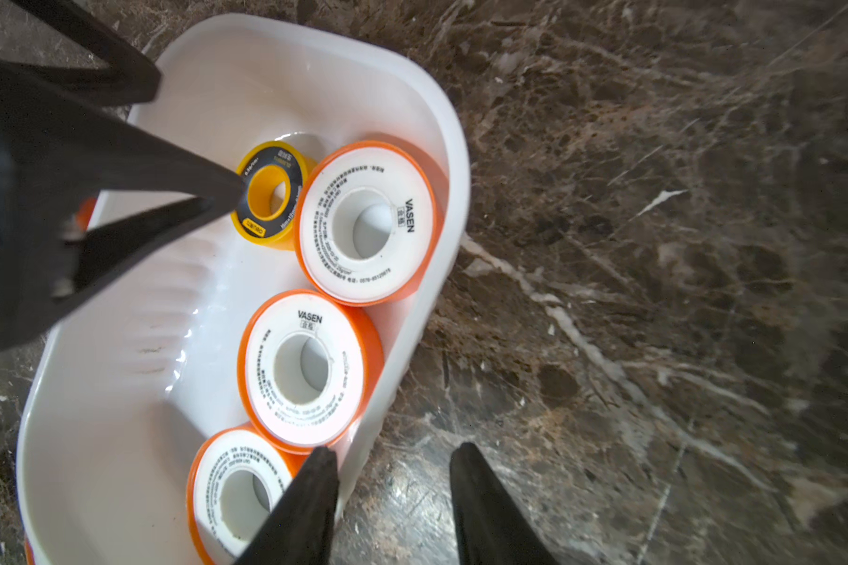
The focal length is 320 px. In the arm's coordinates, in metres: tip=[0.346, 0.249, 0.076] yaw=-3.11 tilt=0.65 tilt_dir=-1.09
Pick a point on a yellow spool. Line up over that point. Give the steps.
Yellow spool: at (274, 165)
Spot straight below the gripper: (437, 406)
Offset right in the picture ≈ -0.084 m
Offset up in the picture ≈ 0.118 m
Picture right, in the arm's axes = (cos(yaw), sin(yaw)) = (cos(-3.11), sin(-3.11)) = (-1.000, -0.032)
Picture up, in the arm's axes = (-sin(yaw), cos(yaw)) = (0.032, -1.000)
Move = offset right * picture right + offset up * picture up = -0.084 * (-1.000, -0.032) + 0.118 * (0.032, -1.000) = (0.088, -0.115) m
Target = tip + move = (0.346, 0.249) + (0.088, -0.115) = (0.434, 0.134) m
Distance to move = sqrt(0.088^2 + (-0.115)^2) = 0.145 m
Lined up to begin with (within 0.02 m)? 0.145 >= 0.02, so no
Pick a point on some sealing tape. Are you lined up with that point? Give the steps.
Sealing tape: at (309, 350)
Spot straight below the gripper: (437, 406)
Offset right in the picture ≈ -0.064 m
Offset up in the picture ≈ 0.025 m
Picture right, in the arm's axes = (cos(yaw), sin(yaw)) = (cos(-3.11), sin(-3.11)) = (-1.000, -0.032)
Picture up, in the arm's axes = (-sin(yaw), cos(yaw)) = (0.032, -1.000)
Move = offset right * picture right + offset up * picture up = -0.064 * (-1.000, -0.032) + 0.025 * (0.032, -1.000) = (0.065, -0.023) m
Target = tip + move = (0.346, 0.249) + (0.065, -0.023) = (0.411, 0.226) m
Distance to move = sqrt(0.065^2 + (-0.023)^2) = 0.069 m
Lined up (within 0.02 m)? 0.069 >= 0.02, so no
